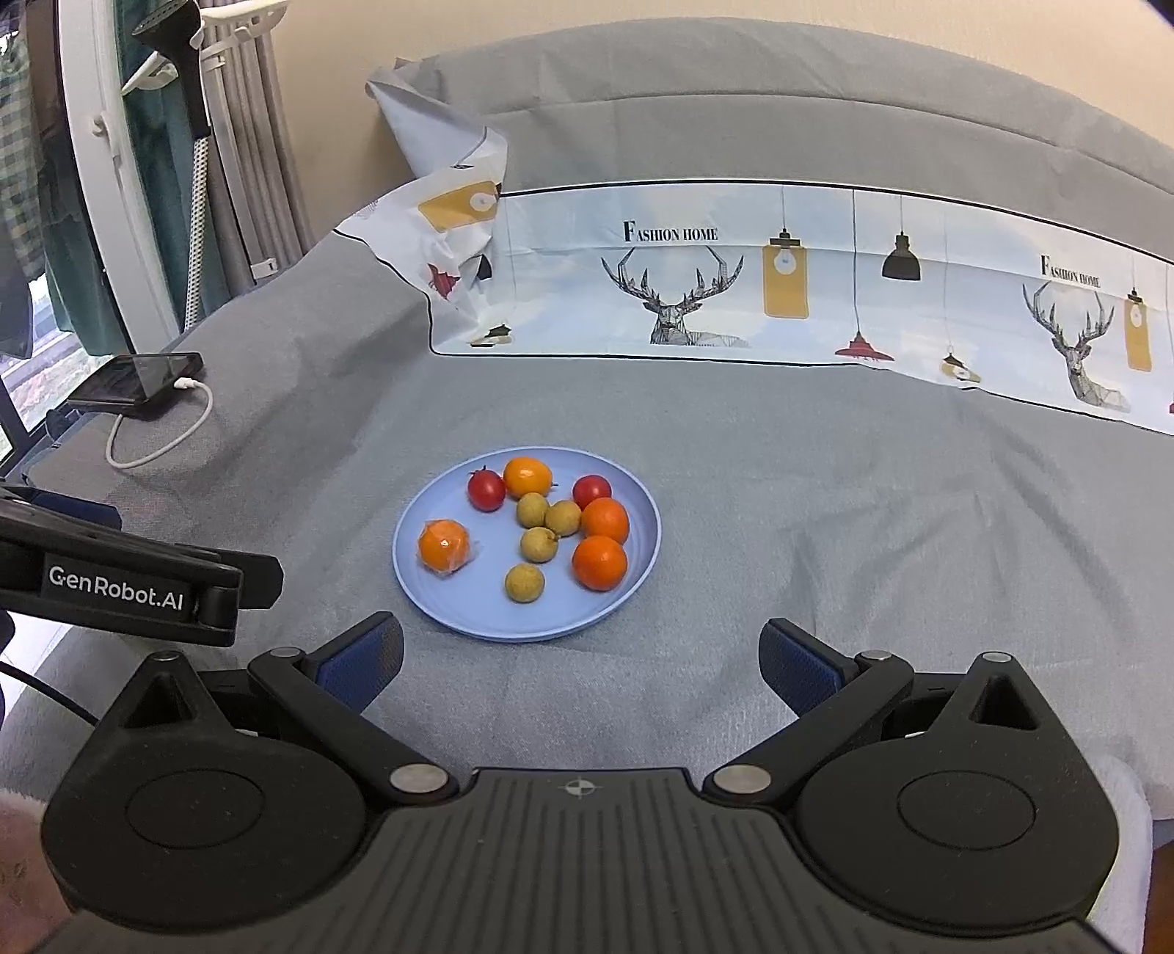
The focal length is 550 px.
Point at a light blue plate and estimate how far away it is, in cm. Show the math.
Pixel: (470, 601)
Edges: (392, 544), (659, 544)
Apparent size = 659 − 392 = 267 px
Real size ≈ 19.0 cm
Depth = focal length × real size ÷ apparent size = 550 × 19.0 ÷ 267 = 39.1 cm
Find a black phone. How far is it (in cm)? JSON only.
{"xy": [132, 385], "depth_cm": 32.1}
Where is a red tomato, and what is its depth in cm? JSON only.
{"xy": [486, 488], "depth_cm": 42.6}
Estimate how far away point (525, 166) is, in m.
0.65
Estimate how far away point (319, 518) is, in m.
0.44
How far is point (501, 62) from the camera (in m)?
0.58
